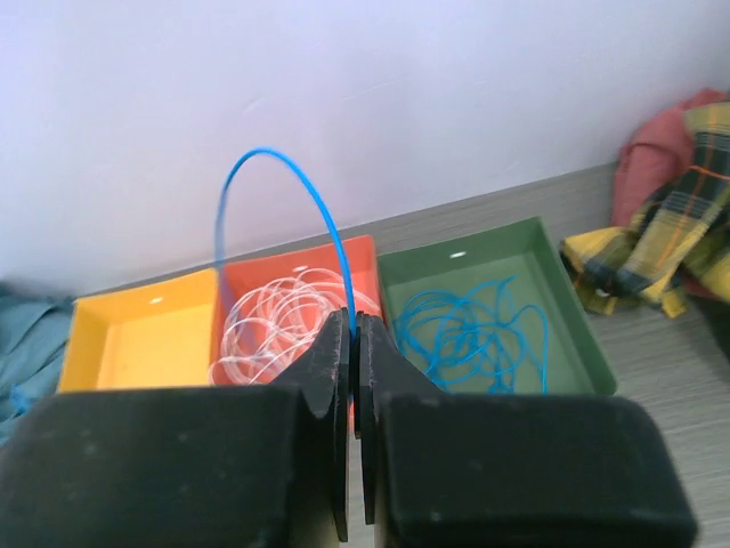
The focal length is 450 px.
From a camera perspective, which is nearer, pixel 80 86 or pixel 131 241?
pixel 80 86

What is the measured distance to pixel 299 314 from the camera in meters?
0.535

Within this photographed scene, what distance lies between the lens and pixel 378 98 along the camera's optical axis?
1.440 ft

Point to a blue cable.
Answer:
(311, 190)

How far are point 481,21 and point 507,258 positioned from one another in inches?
10.00

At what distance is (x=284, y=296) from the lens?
535mm

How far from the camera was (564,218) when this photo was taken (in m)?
0.541

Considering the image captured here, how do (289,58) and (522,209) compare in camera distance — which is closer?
(289,58)

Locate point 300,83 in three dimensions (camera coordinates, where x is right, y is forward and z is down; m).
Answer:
(-0.062, 0.414, -0.176)

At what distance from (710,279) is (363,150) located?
0.354m

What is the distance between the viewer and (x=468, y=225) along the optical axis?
56.4 centimetres

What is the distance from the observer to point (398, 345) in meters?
0.491

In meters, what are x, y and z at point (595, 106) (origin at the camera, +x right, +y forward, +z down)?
(0.252, 0.487, -0.183)

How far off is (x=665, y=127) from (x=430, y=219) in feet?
0.909

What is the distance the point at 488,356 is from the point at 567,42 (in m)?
0.315

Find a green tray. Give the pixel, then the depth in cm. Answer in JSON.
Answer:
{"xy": [502, 268], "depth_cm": 52.2}

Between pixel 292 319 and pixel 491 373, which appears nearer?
pixel 491 373

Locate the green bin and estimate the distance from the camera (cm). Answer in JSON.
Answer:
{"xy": [485, 236], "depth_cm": 48.6}

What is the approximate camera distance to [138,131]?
430mm

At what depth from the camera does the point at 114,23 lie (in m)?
0.347

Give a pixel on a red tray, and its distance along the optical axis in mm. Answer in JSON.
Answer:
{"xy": [291, 255], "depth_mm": 514}
